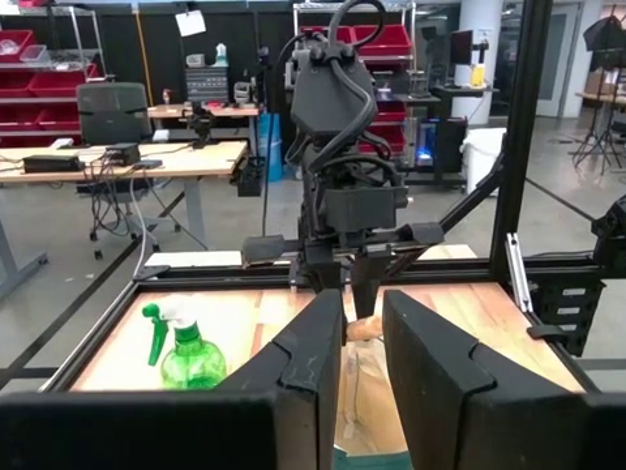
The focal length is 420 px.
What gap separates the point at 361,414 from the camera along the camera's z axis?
49.6 centimetres

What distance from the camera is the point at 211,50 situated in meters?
4.672

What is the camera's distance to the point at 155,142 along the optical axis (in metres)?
2.946

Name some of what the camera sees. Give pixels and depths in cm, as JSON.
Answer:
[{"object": "green spray bottle", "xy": [188, 359], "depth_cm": 54.4}]

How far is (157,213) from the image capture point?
11.224ft

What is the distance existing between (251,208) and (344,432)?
129.94 inches

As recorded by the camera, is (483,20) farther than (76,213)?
Yes

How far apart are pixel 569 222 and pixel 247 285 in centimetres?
324.8

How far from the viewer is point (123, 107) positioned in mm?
3042

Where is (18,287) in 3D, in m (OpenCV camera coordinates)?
(-1.789, 0.322, 2.599)

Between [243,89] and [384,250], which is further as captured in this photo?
[243,89]

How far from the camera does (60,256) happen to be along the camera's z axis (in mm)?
2984

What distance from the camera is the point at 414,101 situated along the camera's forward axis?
3.829m

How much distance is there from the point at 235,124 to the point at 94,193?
1.985 m

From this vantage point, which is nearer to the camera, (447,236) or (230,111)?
(447,236)

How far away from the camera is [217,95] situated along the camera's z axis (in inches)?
185.41

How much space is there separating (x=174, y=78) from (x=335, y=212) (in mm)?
5015

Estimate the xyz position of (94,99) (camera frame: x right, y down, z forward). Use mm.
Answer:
(-1546, -957, 3029)
